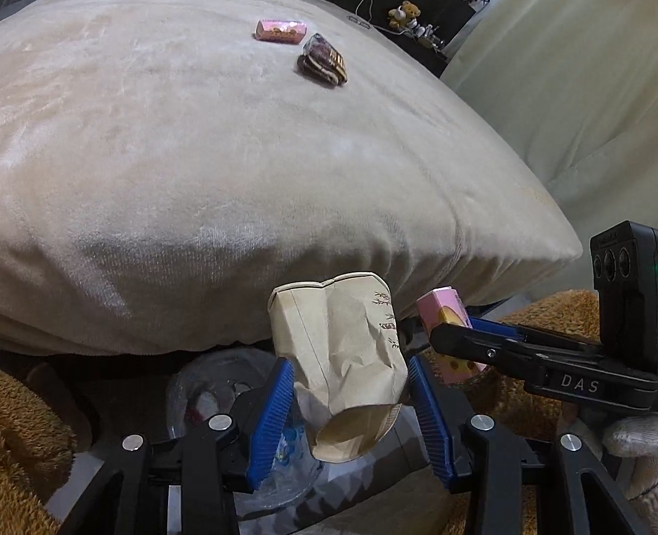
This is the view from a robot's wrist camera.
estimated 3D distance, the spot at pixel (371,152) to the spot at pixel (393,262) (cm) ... 11
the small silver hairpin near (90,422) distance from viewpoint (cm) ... Not in this picture
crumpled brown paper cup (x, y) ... (340,361)
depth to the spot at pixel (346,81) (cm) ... 29
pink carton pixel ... (444,313)
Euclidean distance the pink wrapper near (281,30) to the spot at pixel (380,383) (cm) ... 41
